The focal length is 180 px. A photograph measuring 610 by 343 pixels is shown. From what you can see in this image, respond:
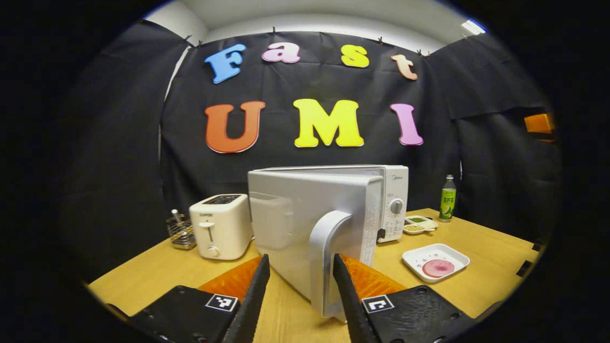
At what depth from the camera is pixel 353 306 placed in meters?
0.059

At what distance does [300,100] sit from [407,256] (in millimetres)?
857

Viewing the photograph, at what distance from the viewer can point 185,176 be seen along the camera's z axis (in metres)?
0.705

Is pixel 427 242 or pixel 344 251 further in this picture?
pixel 427 242

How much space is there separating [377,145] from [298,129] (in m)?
0.399

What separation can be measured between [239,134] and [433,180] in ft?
3.568

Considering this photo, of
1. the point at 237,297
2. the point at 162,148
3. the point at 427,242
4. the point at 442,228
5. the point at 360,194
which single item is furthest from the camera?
the point at 162,148

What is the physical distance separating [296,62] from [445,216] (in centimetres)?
112.5

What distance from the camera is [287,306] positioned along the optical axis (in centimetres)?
19.3

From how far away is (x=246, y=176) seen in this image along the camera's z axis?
758 millimetres

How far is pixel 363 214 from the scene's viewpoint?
0.128m

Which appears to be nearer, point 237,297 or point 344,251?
point 237,297

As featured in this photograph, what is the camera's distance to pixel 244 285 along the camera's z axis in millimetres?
79

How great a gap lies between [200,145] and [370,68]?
1076 mm

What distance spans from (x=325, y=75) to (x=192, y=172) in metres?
0.898

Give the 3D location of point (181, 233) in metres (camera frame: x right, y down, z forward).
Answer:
(-0.344, 0.186, 0.364)

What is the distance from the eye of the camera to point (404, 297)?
53mm

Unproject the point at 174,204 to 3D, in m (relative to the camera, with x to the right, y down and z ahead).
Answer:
(-0.663, 0.174, 0.681)

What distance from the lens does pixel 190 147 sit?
2.325 ft

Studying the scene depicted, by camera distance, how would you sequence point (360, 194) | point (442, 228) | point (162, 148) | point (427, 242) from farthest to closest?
point (162, 148)
point (442, 228)
point (427, 242)
point (360, 194)

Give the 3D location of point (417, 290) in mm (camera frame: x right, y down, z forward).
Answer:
(59, 70, 55)

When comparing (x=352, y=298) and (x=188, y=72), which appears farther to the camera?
(x=188, y=72)

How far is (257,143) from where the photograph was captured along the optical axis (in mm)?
774
